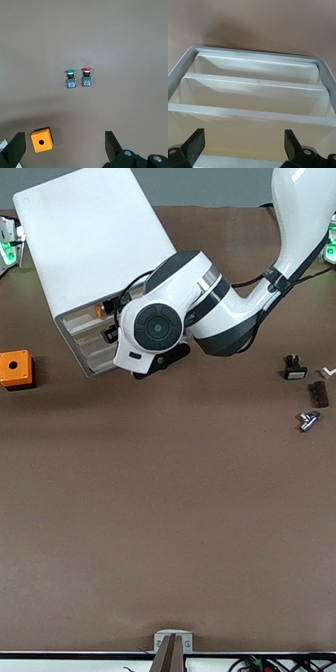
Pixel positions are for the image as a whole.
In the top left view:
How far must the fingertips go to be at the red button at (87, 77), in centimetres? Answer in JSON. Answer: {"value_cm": 43.8}
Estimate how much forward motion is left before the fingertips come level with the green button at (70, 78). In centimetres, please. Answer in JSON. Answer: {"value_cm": 42.9}
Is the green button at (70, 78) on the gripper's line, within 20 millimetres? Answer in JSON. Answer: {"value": false}
